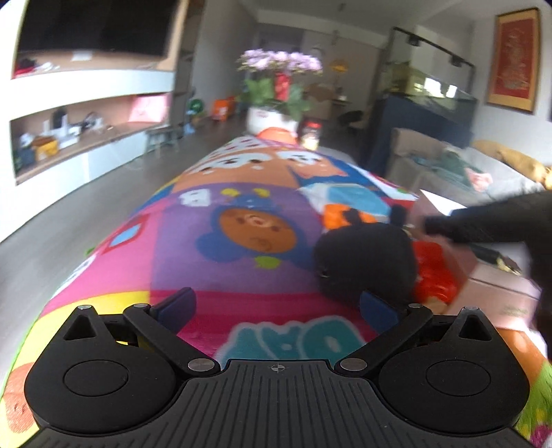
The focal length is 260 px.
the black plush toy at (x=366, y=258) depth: 17.4 cm
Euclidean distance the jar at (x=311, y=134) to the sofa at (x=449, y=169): 93.6 cm
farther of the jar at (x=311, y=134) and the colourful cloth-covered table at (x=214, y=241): the jar
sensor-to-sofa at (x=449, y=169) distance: 134.9 cm
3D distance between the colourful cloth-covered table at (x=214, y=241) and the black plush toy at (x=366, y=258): 13.4 cm
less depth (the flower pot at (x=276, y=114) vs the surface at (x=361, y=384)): the surface at (x=361, y=384)
